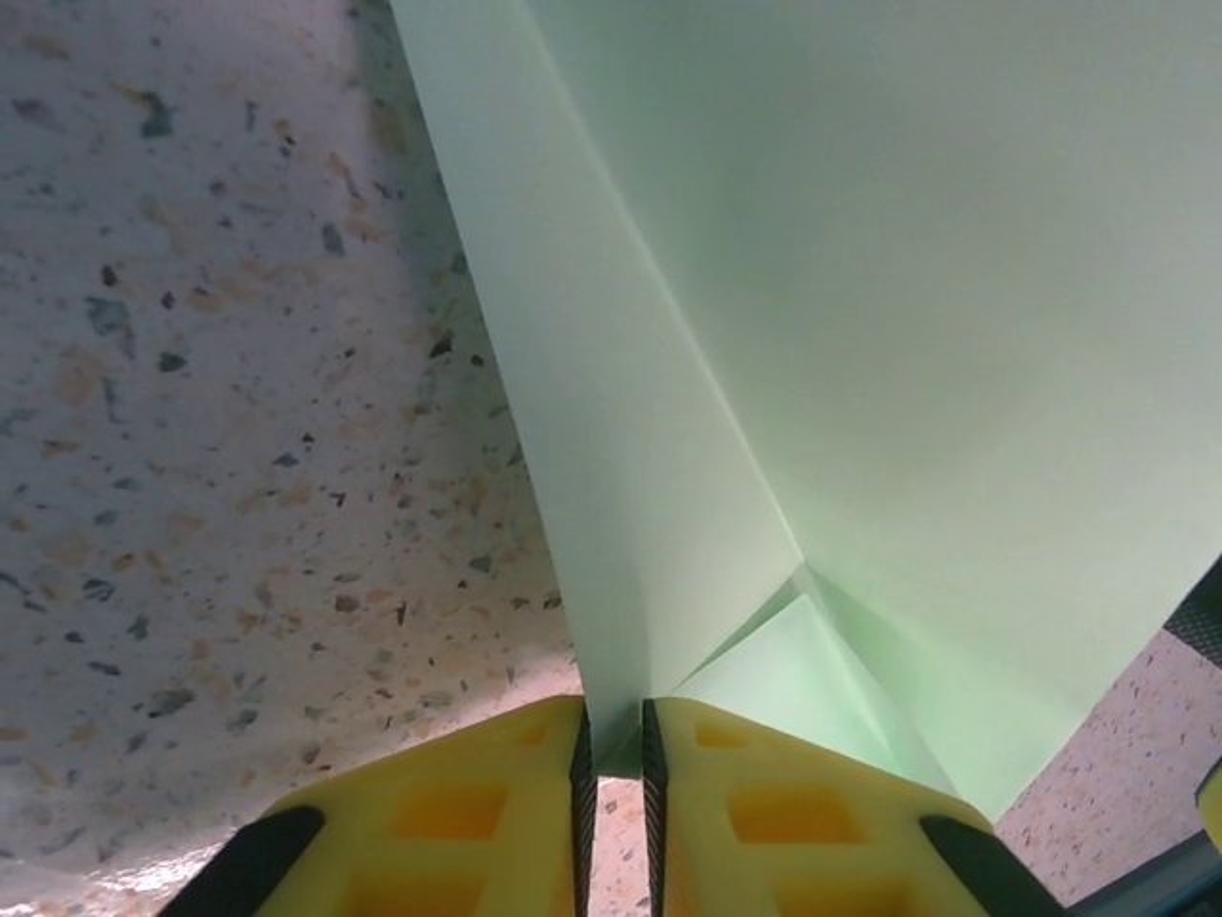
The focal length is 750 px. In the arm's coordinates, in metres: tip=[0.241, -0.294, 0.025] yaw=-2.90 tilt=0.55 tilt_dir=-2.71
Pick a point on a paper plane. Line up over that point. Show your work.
Paper plane: at (858, 344)
Where the gripper would land: (612, 720)
Gap right in the picture ≈ 0.048 m
Gap up in the picture ≈ 0.041 m
Picture right, in the arm's axes = (cos(yaw), sin(yaw)) = (cos(-2.90), sin(-2.90)) = (-0.971, -0.239)
Picture up, in the arm's axes = (-sin(yaw), cos(yaw)) = (0.239, -0.971)
Move = gap right * picture right + gap up * picture up = 0.048 * (-0.971, -0.239) + 0.041 * (0.239, -0.971) = (-0.037, -0.051) m
Goal = tip + move = (0.241, -0.294) + (-0.037, -0.051) = (0.204, -0.345) m
Length of the move = sqrt((-0.037)^2 + (-0.051)^2) = 0.063 m
Lined up already (within 0.02 m)? 0.063 >= 0.02, so no
